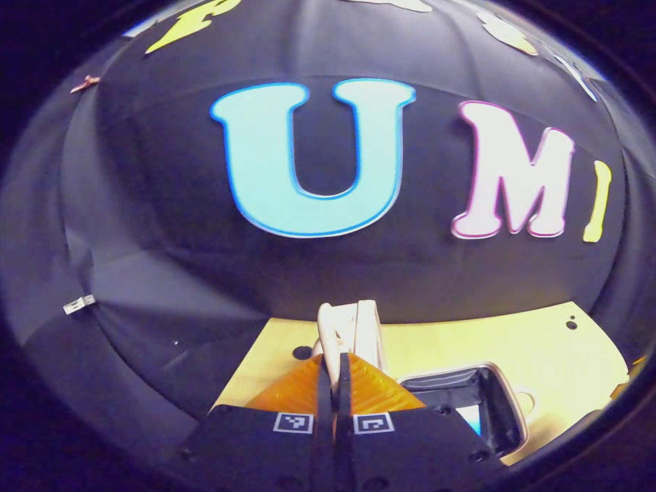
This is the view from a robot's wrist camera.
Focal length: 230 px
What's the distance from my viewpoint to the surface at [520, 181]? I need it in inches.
Around 12.8 in.
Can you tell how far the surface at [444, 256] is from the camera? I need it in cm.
It's roughly 42.8 cm from the lens.
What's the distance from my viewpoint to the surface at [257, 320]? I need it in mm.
623 mm, roughly.
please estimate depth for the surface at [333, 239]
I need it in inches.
The depth is 16.7 in.
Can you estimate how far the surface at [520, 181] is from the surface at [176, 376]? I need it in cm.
Somewhere around 100.4 cm.
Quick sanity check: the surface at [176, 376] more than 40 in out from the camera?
No
